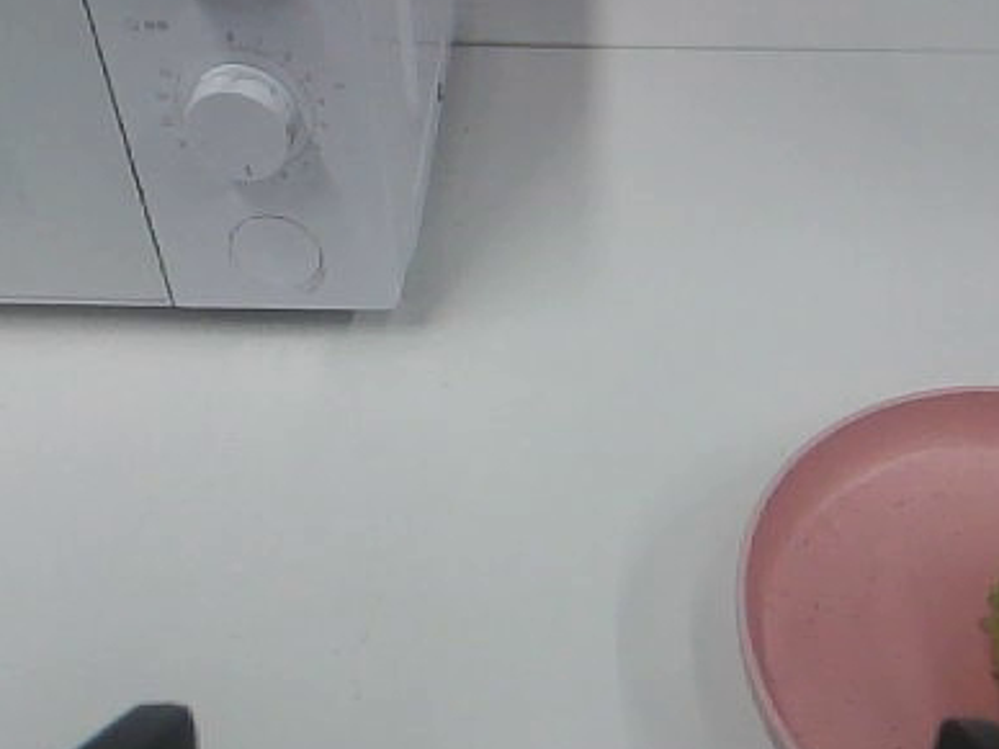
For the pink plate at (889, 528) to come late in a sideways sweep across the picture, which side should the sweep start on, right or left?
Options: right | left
left
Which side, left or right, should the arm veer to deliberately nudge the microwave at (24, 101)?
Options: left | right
left
